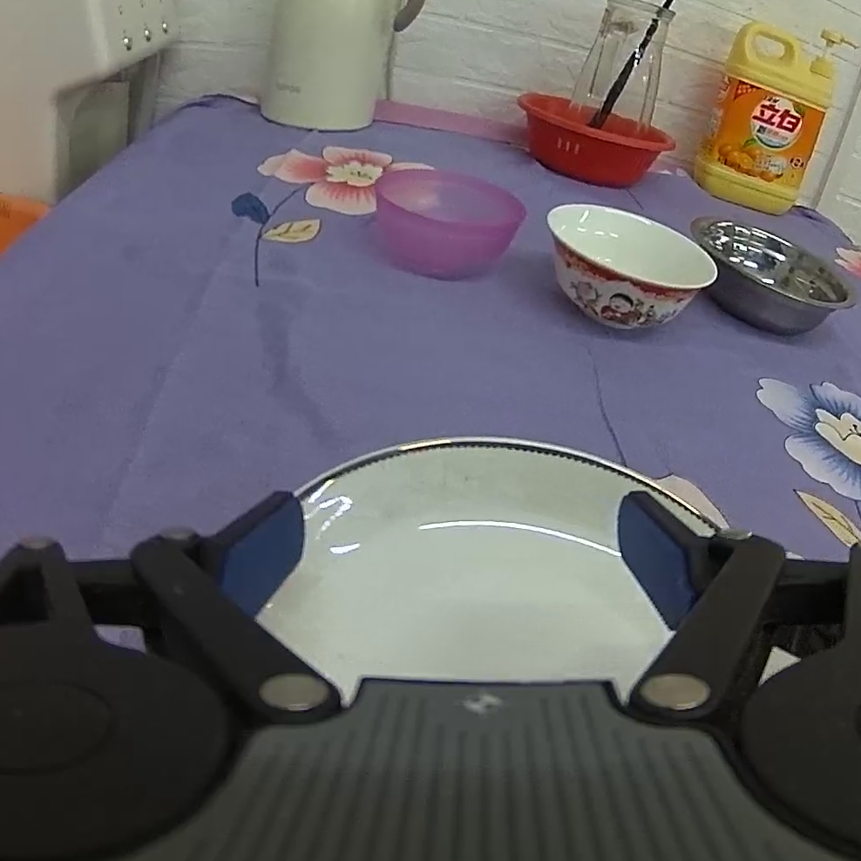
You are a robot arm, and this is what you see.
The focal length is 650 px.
The photo shows the plate at x=450, y=558, relative to the steel bowl at x=780, y=306, on the left.
Since the steel bowl at x=780, y=306 won't move, the translucent pink bowl at x=436, y=227 must go to the right in the image to meet it.
Camera depth of the plate at x=450, y=558 relative to the translucent pink bowl at x=436, y=227: closer.
Distance to the camera of the steel bowl at x=780, y=306, compared with the plate at x=450, y=558: farther.
Vertical direction in the photo, the steel bowl at x=780, y=306 to the plate at x=450, y=558: down.
